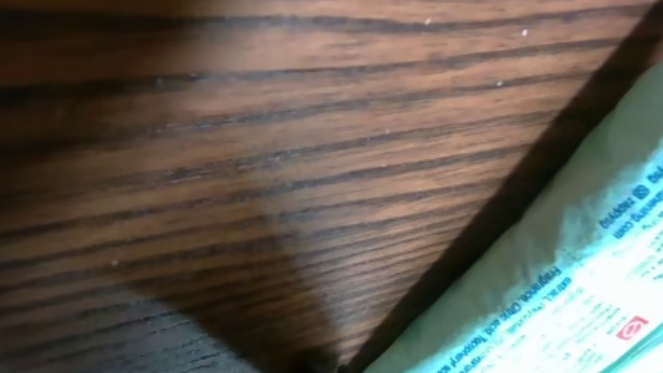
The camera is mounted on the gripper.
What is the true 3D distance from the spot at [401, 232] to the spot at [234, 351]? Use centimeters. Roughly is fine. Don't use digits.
four centimetres
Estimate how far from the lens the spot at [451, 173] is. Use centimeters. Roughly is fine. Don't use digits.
eight centimetres
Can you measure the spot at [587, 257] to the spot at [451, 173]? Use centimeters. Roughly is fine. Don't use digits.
three centimetres
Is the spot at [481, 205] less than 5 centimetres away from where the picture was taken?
nope
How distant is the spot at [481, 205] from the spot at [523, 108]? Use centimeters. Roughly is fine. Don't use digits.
two centimetres
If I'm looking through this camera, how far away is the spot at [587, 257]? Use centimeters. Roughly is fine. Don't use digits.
eight centimetres
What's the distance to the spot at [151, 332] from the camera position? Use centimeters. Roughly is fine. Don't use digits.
seven centimetres
